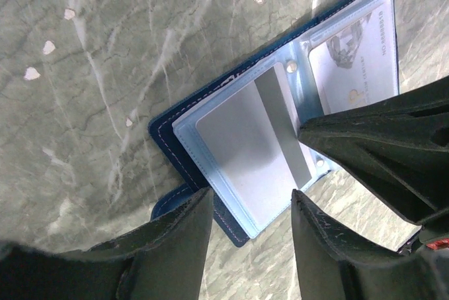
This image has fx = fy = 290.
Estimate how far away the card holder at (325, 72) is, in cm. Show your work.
Actual size ≈ 16.5 cm
Edges: (156, 208), (396, 56)
Apparent size = √((396 - 156)² + (208 - 56)²) = 284 px
Depth = focal length · actual size / apparent size = 290 · 16.5 / 284 = 16.8 cm
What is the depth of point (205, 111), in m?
0.130
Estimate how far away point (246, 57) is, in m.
0.138
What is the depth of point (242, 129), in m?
0.146
